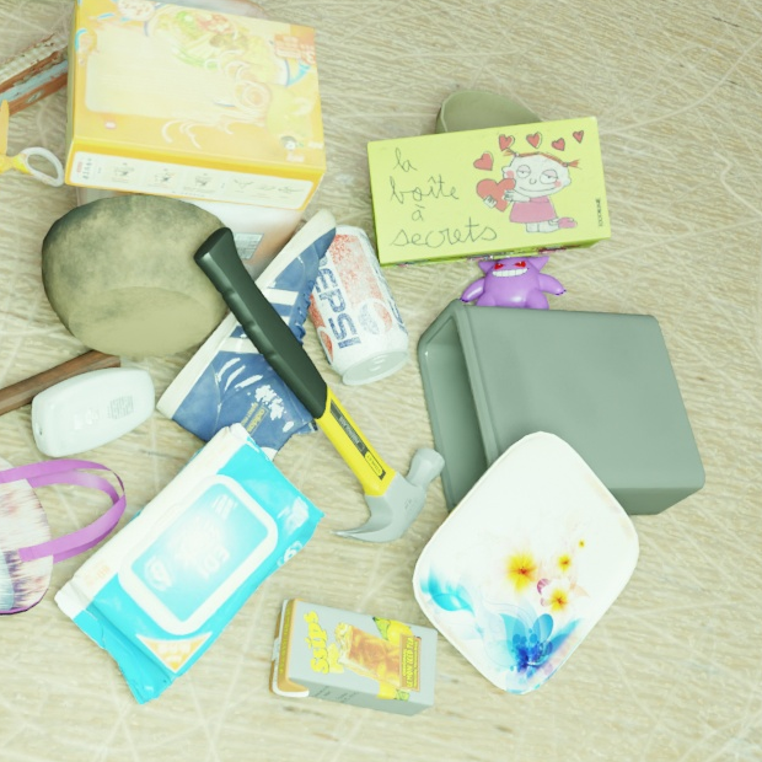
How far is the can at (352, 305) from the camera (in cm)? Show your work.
Endpoints: (337, 225), (397, 371)
True span ≈ 14.7 cm
Span in the image = sqrt((397 - 337)^2 + (371 - 225)^2) = 158 px
Focal length ≈ 1130 px
Distance from the camera = focal length * true span / span in the image = 1130 * 14.7 / 158 = 105.1 cm
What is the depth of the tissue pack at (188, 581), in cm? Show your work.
Endpoints: (103, 649), (282, 473)
True span ≈ 19.7 cm
Span in the image = sqrt((282 - 103)^2 + (649 - 473)^2) = 251 px
Distance from the camera = focal length * true span / span in the image = 1130 * 19.7 / 251 = 88.7 cm
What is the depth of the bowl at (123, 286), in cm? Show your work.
Endpoints: (45, 292), (219, 292)
True span ≈ 14.3 cm
Span in the image = 219 - 45 = 174 px
Distance from the camera = focal length * true span / span in the image = 1130 * 14.3 / 174 = 92.9 cm
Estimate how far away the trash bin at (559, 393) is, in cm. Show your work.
Endpoints: (427, 408), (685, 408)
True span ≈ 24.1 cm
Span in the image = 685 - 427 = 258 px
Distance from the camera = focal length * true span / span in the image = 1130 * 24.1 / 258 = 105.6 cm
